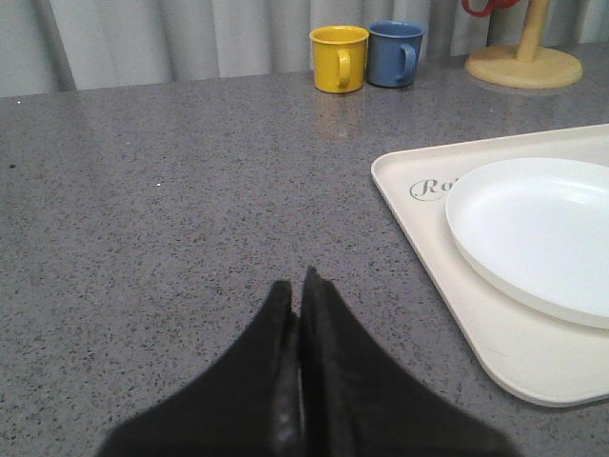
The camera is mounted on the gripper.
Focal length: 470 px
Say whether the point at (296, 208) is located less than 700 millimeters from the camera that shot this. Yes or no?
=> yes
Does the point at (57, 27) lie farther from the camera than the point at (139, 409)? Yes or no?
=> yes
What's farther from the viewpoint: the point at (225, 243) or the point at (68, 105)? Reply in plain English.
=> The point at (68, 105).
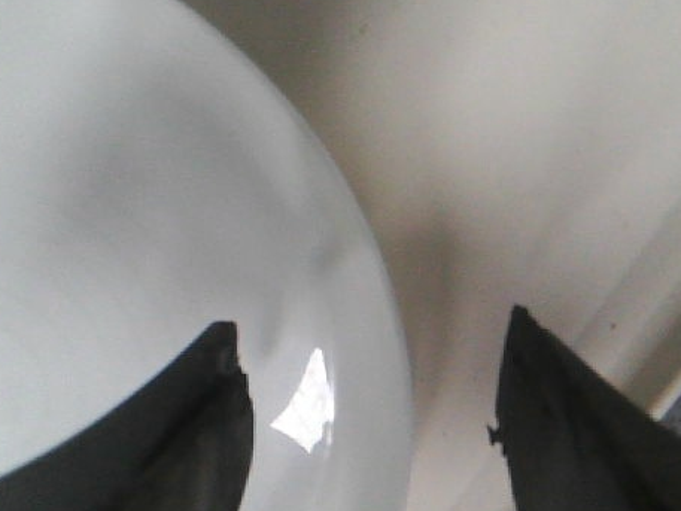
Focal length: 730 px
Say whether the point at (589, 67) is located less than 100 millimeters from the camera that shot this. Yes or no?
=> no
